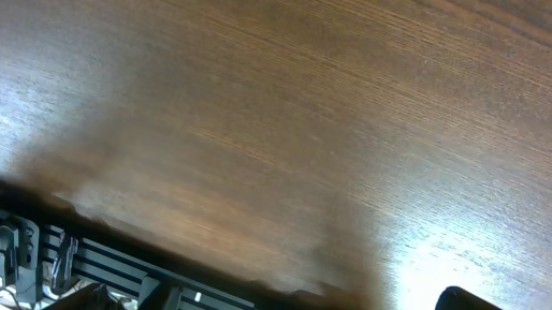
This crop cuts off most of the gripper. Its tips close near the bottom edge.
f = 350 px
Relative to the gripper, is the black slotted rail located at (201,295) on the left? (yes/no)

yes

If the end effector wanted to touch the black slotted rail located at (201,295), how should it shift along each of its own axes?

8.1 cm to the left, 20.9 cm down, 22.3 cm forward

